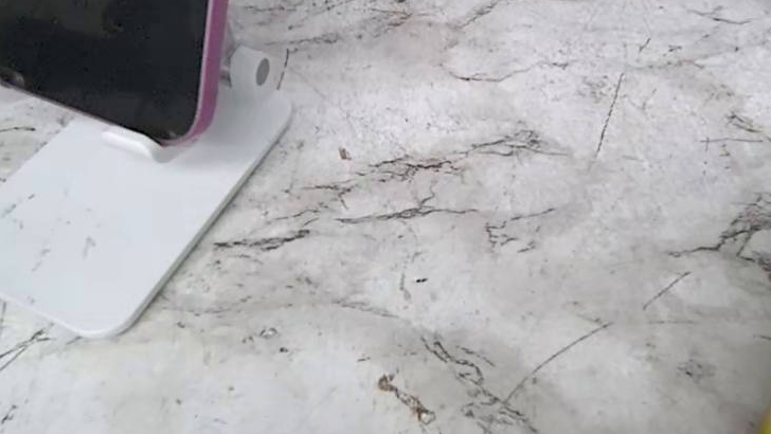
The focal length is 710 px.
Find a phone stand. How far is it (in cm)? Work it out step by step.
Position in the image: (86, 231)
Opposite edges: (13, 303), (273, 61)
Size in pixels = sqrt((273 - 13)**2 + (303 - 61)**2) = 355 px
Actual size ~ 11.2 cm
Depth = focal length * actual size / size in pixels = 710 * 11.2 / 355 = 22.4 cm
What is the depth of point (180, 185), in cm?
23.2
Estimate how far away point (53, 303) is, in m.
0.202
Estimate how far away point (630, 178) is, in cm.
26.0
